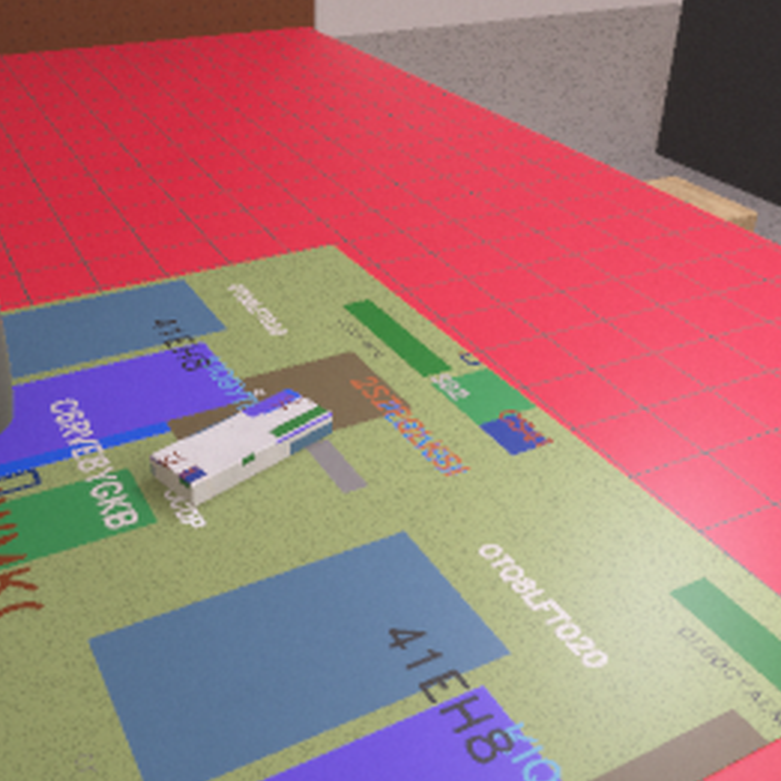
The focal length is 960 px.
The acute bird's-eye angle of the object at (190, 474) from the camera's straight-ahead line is 43°.
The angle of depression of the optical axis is 32°.
